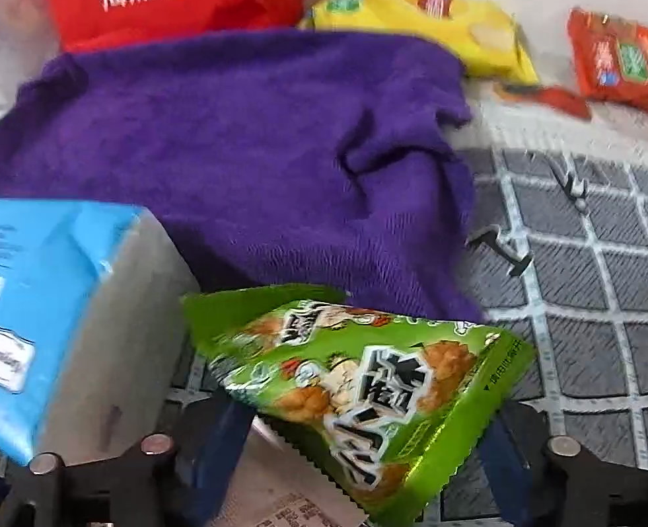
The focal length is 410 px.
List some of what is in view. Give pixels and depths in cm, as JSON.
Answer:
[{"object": "green snack bag", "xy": [366, 393], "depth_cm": 9.0}]

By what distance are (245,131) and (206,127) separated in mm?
29

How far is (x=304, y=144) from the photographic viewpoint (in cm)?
21.4

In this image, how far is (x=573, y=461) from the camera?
6.2 centimetres

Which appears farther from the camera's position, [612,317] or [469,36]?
[469,36]

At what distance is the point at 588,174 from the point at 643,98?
166mm

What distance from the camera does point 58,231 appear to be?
0.110 meters

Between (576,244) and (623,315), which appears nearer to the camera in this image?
(623,315)

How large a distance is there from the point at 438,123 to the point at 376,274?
0.069 metres

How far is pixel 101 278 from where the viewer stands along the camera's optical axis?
101mm

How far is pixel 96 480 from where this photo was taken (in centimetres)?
6.7

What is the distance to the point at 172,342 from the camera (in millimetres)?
142

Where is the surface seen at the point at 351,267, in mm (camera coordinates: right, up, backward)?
(8, -1, -125)

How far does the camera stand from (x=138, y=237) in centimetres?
11.6

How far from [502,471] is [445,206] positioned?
99 millimetres

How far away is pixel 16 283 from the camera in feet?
0.320

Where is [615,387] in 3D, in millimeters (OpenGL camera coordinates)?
(107, -47, -118)

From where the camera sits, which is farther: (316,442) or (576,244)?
(576,244)
